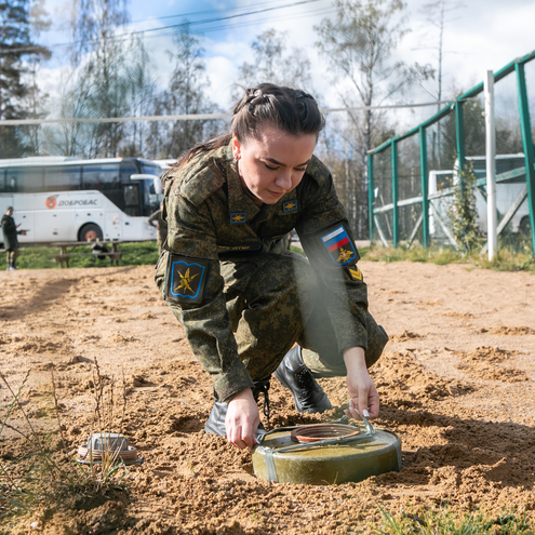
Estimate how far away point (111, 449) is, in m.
1.552
